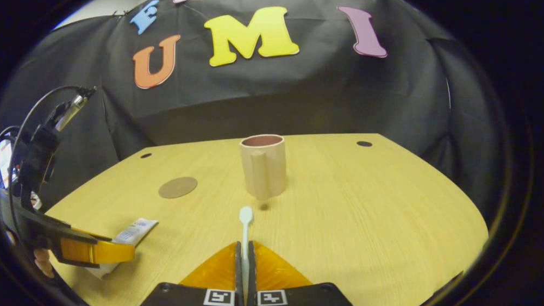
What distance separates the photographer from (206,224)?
0.749 feet

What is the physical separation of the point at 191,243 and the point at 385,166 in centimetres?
44.0

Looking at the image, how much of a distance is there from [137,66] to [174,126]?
1.563ft

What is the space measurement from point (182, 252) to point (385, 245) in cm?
26.8

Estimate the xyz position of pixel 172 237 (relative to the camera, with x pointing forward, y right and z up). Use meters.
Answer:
(0.196, -0.144, -0.139)

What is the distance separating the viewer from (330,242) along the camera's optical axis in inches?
7.18

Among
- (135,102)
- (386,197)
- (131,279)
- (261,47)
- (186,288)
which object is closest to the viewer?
(186,288)

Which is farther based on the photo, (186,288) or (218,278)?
(218,278)

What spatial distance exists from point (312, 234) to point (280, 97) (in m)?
0.546

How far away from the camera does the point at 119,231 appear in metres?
0.188

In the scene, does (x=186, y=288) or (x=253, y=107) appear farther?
(x=253, y=107)

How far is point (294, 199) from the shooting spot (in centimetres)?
27.9

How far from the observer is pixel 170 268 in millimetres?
139

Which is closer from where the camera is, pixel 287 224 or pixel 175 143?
pixel 287 224

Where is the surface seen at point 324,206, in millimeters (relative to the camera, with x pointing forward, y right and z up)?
(255, 85, -93)

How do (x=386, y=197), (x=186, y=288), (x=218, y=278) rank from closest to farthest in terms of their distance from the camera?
(x=186, y=288) < (x=218, y=278) < (x=386, y=197)

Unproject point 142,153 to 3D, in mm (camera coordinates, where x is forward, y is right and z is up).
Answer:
(676, -627, 13)

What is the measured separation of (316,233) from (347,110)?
0.560m

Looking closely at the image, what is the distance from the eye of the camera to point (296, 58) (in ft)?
1.833

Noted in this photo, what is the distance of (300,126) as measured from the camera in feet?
2.146

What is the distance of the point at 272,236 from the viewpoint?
0.203 metres

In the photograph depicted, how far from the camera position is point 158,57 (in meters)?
0.573

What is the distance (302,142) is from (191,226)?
1.496 ft
